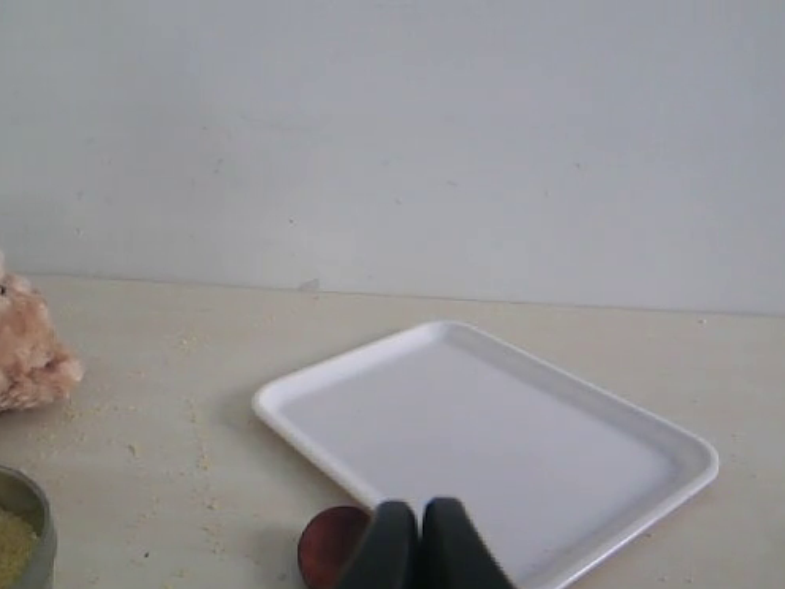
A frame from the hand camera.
Operator: What is the projected distance from the fingertips to the tray at (436, 410) along the approach direction?
Robot: 15.0 inches
Operator: What direction, left or right, puts the gripper in line with the tray at (436, 410)?
Robot: Right
Operator: how far in front of the tool tip is the spoon at (329, 539), along the approach
Robot: 9.2 inches
Operator: Identify whether the spoon at (329, 539) is left or right of the gripper in the image.
Robot: Left
